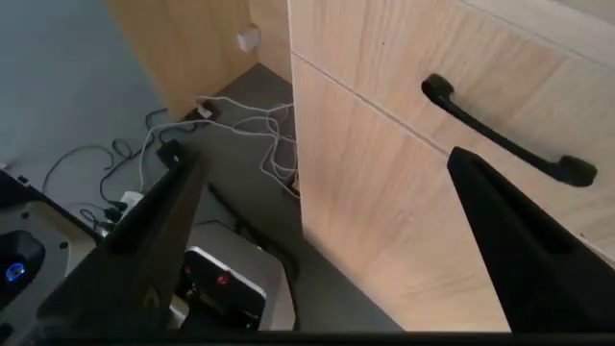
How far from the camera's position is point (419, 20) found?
0.689ft

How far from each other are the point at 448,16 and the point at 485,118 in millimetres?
84

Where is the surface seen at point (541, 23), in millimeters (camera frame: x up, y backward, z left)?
(83, -173, -128)

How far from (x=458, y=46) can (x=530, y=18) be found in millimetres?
40

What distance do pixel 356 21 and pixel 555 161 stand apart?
0.180m

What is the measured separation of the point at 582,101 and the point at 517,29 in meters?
0.057

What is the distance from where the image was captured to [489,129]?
0.764 ft

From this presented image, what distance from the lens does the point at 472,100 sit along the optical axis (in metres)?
0.232

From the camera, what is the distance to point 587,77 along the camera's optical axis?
17.0 centimetres

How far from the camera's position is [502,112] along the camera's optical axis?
22.2 cm

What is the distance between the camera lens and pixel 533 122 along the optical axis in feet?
0.694

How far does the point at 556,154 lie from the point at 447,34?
0.372 ft

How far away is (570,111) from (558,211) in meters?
0.111

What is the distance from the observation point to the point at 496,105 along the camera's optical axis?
8.68 inches

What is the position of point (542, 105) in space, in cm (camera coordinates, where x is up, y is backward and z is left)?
(4.4, -19.8, -14.7)

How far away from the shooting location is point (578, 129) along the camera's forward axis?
0.638ft

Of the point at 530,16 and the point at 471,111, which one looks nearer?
the point at 530,16

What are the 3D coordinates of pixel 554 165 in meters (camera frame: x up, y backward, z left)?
(0.006, -0.215, -0.169)

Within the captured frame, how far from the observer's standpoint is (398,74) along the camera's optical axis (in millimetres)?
263
